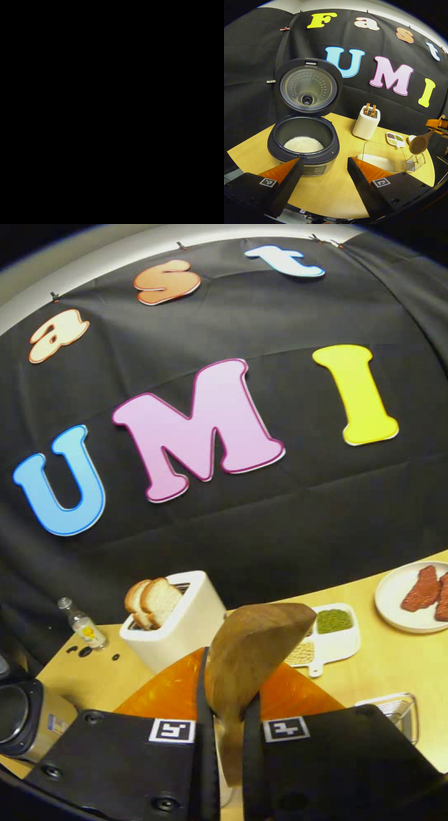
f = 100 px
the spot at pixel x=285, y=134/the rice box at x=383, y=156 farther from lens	rice box at x=383, y=156
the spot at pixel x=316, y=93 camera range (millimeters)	349
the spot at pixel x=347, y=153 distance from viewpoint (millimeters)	438
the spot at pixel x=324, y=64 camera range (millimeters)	257
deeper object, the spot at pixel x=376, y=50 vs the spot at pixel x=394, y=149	spot at pixel x=376, y=50
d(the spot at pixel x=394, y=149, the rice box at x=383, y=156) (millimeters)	133
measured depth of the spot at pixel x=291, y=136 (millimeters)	370
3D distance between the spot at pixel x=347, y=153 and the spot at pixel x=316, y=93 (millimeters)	342
